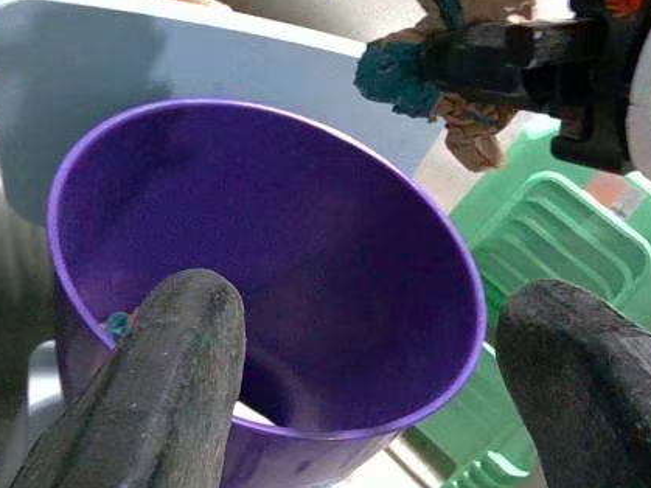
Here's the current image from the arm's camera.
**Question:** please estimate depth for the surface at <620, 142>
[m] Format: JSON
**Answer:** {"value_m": 0.19}

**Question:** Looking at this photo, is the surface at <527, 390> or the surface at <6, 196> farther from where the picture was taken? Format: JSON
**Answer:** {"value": "surface at <6, 196>"}

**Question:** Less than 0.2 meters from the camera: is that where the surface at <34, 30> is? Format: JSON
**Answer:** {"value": false}

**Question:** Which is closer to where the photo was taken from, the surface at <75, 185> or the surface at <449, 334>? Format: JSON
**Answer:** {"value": "surface at <75, 185>"}

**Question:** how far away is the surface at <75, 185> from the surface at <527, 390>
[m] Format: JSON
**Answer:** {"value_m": 0.35}

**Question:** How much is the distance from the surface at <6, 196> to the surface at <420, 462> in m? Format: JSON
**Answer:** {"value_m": 0.77}

